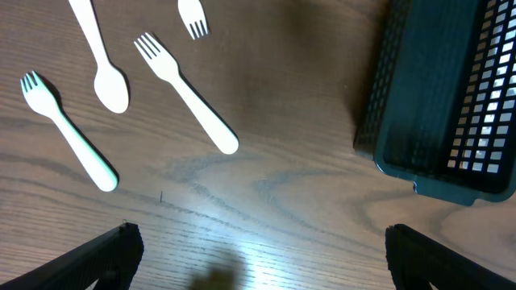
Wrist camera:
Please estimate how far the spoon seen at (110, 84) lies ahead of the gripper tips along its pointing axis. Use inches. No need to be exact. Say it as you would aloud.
Nine inches.

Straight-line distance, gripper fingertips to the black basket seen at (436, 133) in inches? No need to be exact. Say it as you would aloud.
Twelve inches.

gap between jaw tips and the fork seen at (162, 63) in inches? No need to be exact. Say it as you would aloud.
Ten inches.

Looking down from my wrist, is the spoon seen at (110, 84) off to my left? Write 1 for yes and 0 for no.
1

